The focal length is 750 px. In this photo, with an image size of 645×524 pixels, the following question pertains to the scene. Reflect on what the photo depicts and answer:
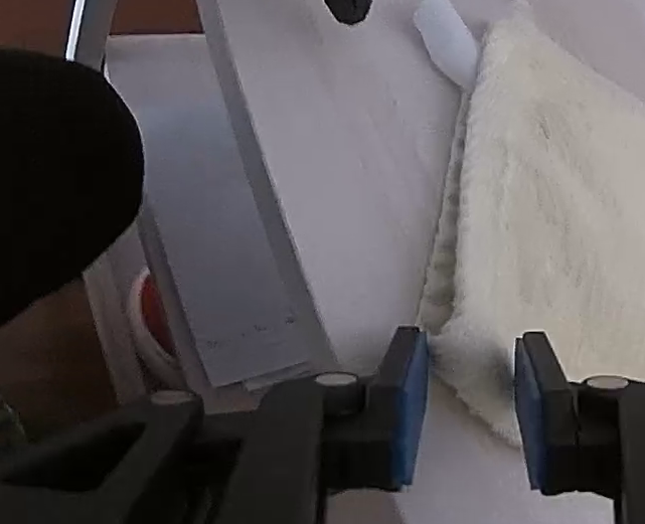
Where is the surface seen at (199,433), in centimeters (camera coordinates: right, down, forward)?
(-1.6, 2.1, 9.0)

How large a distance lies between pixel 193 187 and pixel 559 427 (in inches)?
17.93

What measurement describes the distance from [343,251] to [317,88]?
0.05 m

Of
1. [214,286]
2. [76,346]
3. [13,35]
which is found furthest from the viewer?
[13,35]

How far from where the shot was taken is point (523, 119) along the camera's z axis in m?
0.22

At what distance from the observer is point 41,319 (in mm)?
779

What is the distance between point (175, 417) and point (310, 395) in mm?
19

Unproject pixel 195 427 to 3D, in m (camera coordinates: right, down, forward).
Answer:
(-0.016, 0.021, 0.091)

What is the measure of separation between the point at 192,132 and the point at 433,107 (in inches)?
13.63

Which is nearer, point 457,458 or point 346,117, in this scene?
point 457,458

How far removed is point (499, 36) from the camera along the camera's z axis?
0.23m

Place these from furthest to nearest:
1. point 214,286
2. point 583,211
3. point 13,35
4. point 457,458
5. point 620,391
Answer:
point 13,35, point 214,286, point 583,211, point 457,458, point 620,391

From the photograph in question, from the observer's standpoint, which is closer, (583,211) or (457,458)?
(457,458)

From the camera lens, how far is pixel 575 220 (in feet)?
0.67

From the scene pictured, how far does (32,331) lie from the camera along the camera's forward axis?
77.0 cm

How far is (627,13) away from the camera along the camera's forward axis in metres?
0.31

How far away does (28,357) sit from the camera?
0.75 metres

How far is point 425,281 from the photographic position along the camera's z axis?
0.644 feet

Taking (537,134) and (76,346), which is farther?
(76,346)

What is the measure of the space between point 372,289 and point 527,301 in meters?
0.04

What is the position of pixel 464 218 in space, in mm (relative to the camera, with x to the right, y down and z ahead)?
(36, -11, 186)

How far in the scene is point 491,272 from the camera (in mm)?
173

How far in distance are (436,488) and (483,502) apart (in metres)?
0.01
